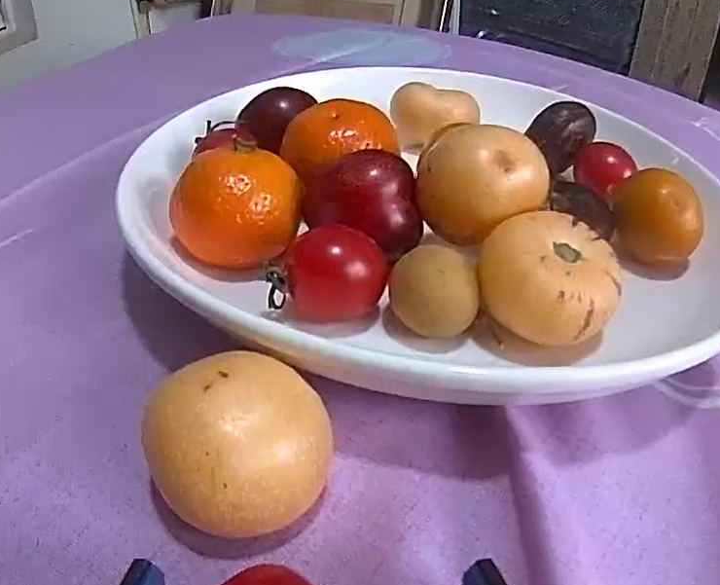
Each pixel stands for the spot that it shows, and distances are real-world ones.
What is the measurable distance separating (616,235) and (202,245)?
162mm

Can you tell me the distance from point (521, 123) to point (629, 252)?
4.78 inches

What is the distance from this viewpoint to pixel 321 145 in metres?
0.22

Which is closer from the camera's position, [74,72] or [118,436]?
[118,436]

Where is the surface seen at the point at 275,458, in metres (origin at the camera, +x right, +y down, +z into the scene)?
(-0.018, 0.035, 0.124)

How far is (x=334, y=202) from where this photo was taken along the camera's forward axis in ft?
0.65

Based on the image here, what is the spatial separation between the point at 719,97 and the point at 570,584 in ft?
4.37

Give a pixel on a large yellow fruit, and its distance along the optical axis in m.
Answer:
(235, 443), 0.123 m

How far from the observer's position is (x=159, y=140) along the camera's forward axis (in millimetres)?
252

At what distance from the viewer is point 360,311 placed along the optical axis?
0.18 metres

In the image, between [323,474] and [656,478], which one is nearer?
[323,474]

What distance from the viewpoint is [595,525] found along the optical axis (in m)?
0.14

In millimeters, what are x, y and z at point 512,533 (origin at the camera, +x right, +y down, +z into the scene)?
(40, 60, 140)

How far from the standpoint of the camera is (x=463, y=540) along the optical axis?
139mm

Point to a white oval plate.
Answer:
[698, 356]

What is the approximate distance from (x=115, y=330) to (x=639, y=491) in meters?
0.18

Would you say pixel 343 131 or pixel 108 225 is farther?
pixel 108 225

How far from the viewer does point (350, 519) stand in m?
0.14

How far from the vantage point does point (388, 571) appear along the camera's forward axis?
0.13 meters
